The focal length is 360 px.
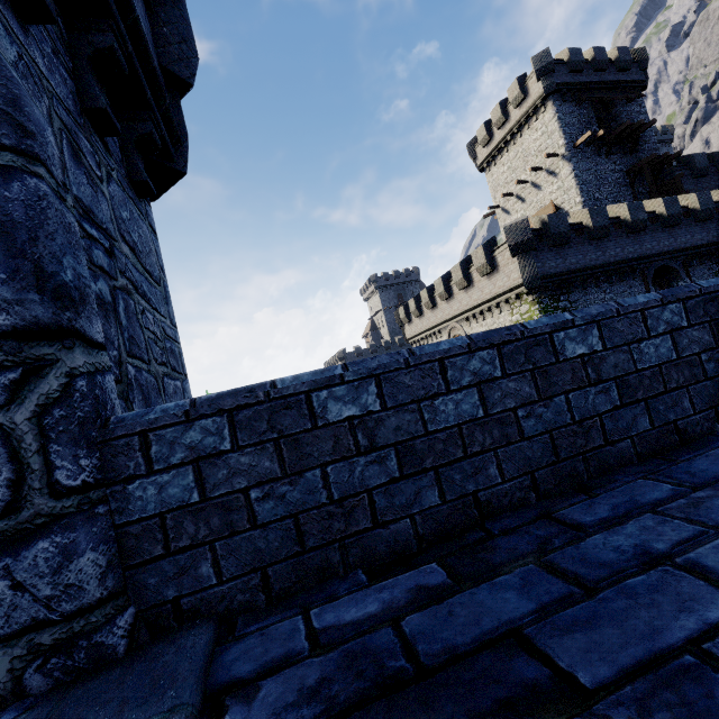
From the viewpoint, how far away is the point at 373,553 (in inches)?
71.0

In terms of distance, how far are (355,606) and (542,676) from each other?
75 centimetres

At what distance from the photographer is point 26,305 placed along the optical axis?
4.96 ft

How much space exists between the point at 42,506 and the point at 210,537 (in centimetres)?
66

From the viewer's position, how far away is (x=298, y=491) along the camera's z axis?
5.77ft

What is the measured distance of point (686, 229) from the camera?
77.9ft

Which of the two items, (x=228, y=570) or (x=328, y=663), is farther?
(x=228, y=570)

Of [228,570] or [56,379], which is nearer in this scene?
[56,379]

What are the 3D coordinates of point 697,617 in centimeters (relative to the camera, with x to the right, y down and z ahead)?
(99, 76, 106)

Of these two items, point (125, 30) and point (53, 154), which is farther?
point (125, 30)

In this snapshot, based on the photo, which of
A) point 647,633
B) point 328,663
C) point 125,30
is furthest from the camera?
point 125,30

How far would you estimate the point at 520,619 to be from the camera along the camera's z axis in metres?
1.21

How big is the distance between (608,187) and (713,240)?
28.8ft

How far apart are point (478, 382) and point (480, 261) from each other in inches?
942

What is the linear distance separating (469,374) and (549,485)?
80 centimetres

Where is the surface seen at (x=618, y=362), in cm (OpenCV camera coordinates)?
(165, 2, 229)

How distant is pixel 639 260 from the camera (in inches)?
892

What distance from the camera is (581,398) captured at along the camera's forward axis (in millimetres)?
2193

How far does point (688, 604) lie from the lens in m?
1.11

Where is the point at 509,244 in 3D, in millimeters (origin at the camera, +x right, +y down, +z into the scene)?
(8702, -6682, 20859)

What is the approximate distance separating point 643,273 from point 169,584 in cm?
2921

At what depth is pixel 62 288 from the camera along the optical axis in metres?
1.62

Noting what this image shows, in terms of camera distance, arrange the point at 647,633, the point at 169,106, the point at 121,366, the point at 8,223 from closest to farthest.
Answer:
the point at 647,633, the point at 8,223, the point at 121,366, the point at 169,106
